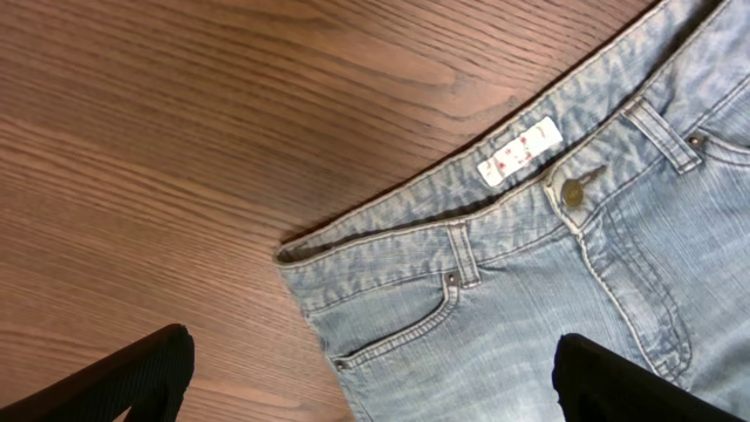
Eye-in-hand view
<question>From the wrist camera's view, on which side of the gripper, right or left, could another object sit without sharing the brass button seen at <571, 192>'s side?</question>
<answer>Left</answer>
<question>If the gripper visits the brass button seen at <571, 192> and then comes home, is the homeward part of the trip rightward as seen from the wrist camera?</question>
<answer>No</answer>
